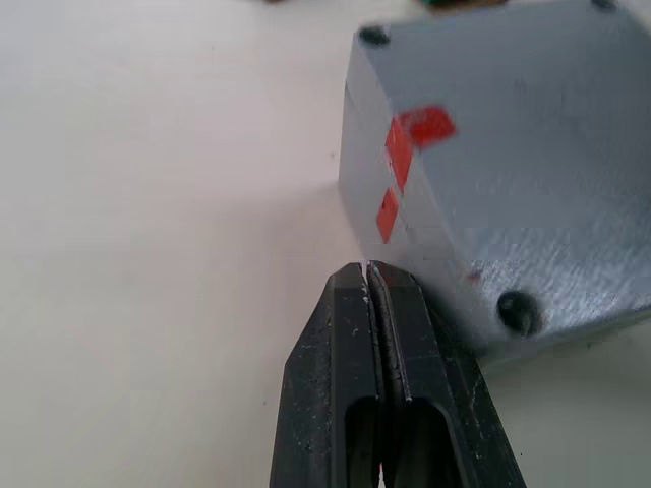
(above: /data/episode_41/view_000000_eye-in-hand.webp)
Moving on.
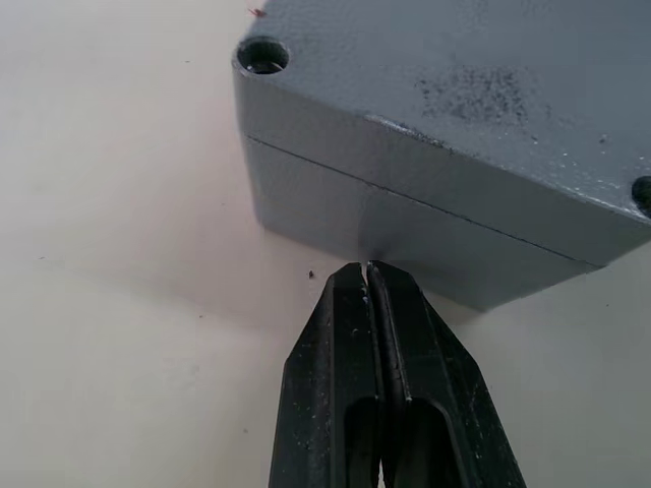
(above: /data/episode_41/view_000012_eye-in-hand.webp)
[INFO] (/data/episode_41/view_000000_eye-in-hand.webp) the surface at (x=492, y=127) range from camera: 3.0 inches
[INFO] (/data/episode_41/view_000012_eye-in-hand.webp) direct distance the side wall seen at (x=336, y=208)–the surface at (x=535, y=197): 1.5 inches
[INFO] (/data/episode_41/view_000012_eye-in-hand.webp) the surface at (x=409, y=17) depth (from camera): 2.7 inches
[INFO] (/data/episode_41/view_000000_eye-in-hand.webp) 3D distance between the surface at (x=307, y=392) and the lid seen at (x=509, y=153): 2.2 inches
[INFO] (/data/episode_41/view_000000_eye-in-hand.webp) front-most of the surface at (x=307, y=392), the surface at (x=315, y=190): The surface at (x=307, y=392)
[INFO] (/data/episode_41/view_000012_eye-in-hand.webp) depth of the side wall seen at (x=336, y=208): 3.3 inches
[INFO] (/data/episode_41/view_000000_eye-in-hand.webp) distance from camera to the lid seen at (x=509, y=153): 2.9 inches
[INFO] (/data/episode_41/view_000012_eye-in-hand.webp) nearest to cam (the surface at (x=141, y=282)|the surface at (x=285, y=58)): The surface at (x=285, y=58)
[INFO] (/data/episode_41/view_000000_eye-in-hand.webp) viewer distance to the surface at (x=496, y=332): 2.5 inches
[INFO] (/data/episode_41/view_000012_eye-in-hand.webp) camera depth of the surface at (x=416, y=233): 3.2 inches
